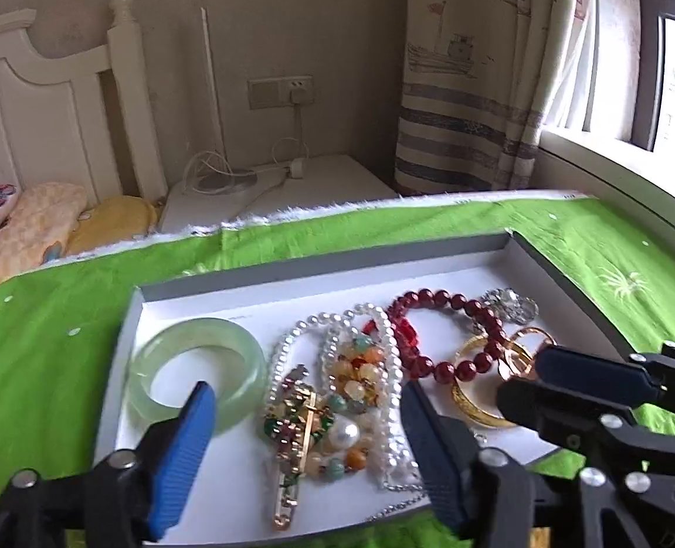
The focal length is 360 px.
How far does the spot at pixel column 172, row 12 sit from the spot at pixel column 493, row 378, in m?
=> I get 0.992 metres.
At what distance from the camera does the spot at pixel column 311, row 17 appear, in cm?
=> The depth is 77.8 centimetres.
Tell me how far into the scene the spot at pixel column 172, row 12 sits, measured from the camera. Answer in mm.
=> Roughly 661 millimetres.
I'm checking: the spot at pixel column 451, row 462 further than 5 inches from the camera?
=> No
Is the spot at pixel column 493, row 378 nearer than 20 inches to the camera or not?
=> Yes
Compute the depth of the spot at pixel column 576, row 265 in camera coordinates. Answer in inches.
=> It's roughly 11.1 inches from the lens.
